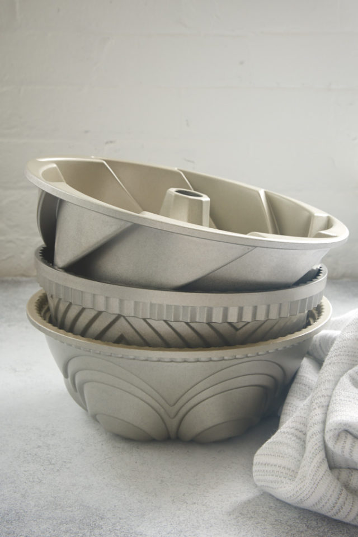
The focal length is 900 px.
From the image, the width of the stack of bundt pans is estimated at 25.3 centimetres.
